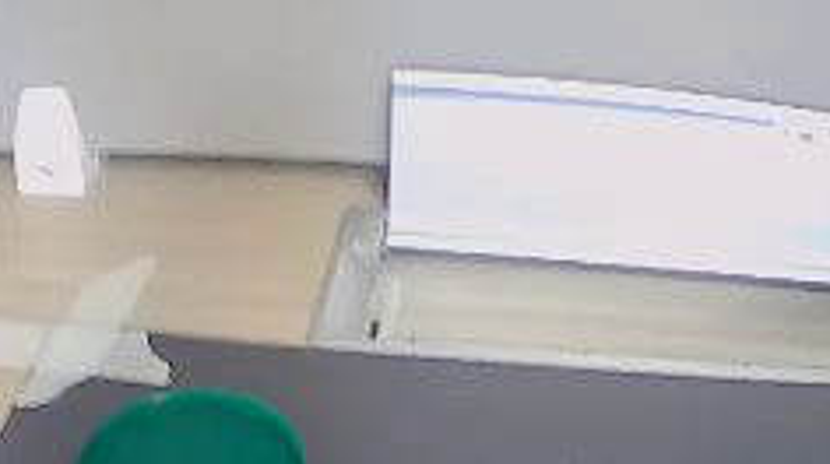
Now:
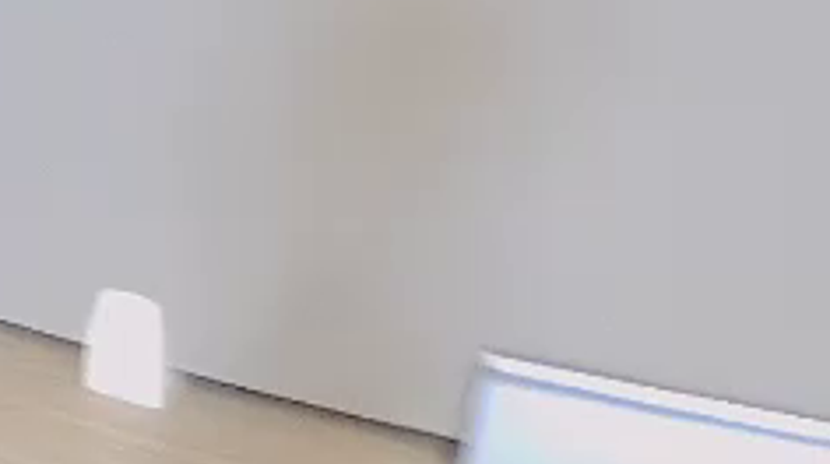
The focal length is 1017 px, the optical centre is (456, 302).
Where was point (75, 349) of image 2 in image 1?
[5, 160]
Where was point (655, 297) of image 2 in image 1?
out of view
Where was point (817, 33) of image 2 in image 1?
out of view
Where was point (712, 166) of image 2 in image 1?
out of view
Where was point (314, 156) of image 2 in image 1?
out of view
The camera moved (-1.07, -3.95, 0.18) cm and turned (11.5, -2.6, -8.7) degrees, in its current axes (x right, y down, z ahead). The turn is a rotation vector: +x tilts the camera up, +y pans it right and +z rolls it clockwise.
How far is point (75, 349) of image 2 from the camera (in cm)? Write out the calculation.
Match in image 1: (5, 160)
Lens distortion: too large to triangulate
Depth ≈ 55.5 cm
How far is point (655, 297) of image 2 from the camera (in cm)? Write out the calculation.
Match in image 1: out of view, so can't triangulate
Depth ≈ 45.2 cm
